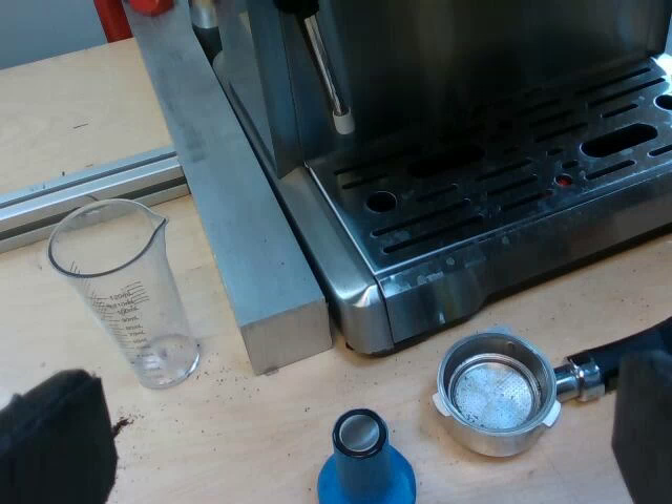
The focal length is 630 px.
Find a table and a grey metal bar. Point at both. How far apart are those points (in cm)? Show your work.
Table: pixel (263, 421), depth ≈ 36.8 cm
Grey metal bar: pixel (236, 230), depth ≈ 40.1 cm
Offset across the image ≈ 11.4 cm
Depth offset = 40.1 - 36.8 = 3.3 cm
Distance = √(offset across the image² + depth offset²) = √(11.4² + 3.3²) = 11.9 cm
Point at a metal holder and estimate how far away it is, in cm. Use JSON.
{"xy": [497, 391], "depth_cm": 35.0}
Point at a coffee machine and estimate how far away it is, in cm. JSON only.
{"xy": [473, 211], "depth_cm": 39.1}
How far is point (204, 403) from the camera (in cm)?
37.8
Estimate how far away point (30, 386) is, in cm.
39.5
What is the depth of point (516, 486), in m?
0.332
